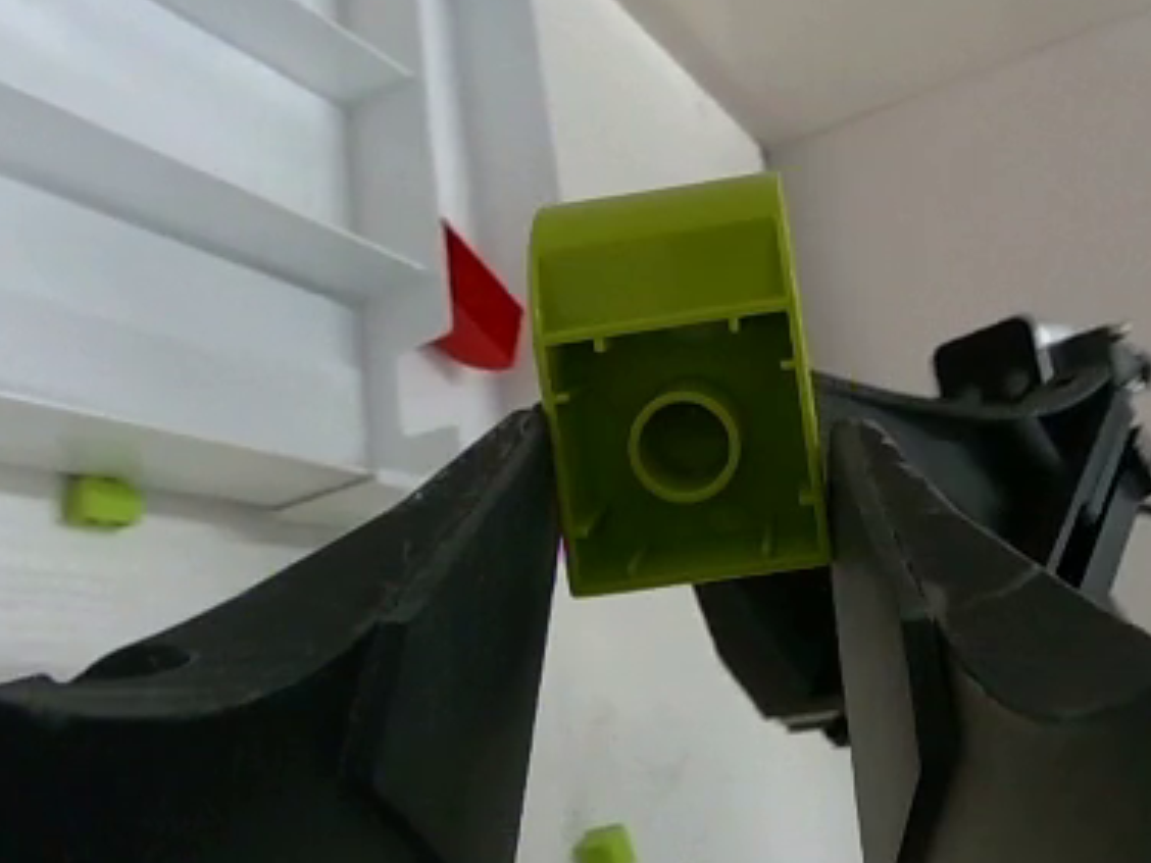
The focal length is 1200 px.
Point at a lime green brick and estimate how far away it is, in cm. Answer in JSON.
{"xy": [674, 371], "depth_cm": 14.5}
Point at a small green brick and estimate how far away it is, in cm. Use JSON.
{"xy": [90, 500], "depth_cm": 29.4}
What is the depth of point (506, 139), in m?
0.518
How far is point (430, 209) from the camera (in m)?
0.417
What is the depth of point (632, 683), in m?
0.520
